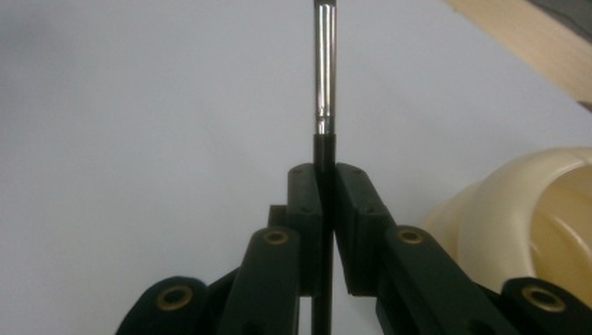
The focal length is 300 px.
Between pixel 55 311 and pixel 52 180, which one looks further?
pixel 52 180

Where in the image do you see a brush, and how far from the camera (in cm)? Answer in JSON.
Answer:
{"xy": [326, 84], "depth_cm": 8.4}

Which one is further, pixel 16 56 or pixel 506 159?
pixel 16 56

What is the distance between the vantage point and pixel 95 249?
7.80 inches

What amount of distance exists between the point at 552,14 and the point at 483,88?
5.49 inches

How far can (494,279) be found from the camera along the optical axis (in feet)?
0.359

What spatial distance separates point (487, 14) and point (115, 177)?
35.8cm

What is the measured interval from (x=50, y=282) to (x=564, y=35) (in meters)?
0.463

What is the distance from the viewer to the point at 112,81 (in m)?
0.246

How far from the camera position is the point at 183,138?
228mm

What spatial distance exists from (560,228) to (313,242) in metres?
0.173

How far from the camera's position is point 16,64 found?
0.819ft

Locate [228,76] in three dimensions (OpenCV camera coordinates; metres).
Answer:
(-0.055, -0.075, 0.249)

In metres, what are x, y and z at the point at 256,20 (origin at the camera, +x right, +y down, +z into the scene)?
(-0.035, -0.131, 0.270)

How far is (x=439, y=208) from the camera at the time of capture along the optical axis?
0.199 m

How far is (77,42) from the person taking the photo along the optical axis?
0.851 feet

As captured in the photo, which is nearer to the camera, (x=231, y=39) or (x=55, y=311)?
(x=55, y=311)

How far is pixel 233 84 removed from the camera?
24.6 centimetres
